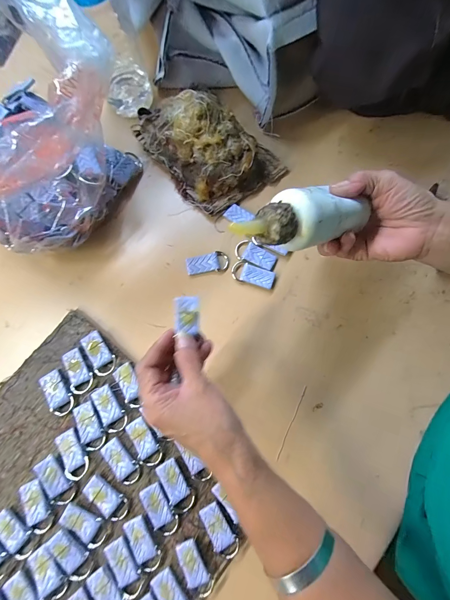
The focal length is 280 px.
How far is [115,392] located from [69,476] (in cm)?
9.0

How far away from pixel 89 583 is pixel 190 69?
22.39 inches

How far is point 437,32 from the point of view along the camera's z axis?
230 mm

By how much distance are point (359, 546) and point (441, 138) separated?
0.467 metres

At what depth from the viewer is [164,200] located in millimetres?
351

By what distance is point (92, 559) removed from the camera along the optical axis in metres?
0.269

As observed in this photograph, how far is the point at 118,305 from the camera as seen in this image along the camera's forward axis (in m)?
0.325

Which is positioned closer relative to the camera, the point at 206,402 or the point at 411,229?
the point at 206,402

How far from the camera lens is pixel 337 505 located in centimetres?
26.4

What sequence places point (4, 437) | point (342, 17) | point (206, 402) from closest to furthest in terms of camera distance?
point (206, 402) < point (342, 17) < point (4, 437)

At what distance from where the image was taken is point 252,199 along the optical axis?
344 millimetres

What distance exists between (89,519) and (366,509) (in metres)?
0.267

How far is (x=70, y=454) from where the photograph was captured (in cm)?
28.4

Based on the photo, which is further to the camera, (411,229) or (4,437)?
(4,437)

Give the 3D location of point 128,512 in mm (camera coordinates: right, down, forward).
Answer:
(-96, 211, 276)

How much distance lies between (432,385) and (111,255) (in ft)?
1.269

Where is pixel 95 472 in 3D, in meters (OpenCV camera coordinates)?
(-0.132, 0.175, 0.285)

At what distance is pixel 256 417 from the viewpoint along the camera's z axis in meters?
0.299

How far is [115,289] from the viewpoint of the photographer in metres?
0.327

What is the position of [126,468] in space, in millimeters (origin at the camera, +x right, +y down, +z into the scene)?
(-99, 169, 280)

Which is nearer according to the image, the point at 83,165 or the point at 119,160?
the point at 83,165

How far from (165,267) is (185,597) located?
1.056ft

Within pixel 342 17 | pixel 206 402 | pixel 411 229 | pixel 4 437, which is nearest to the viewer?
pixel 206 402
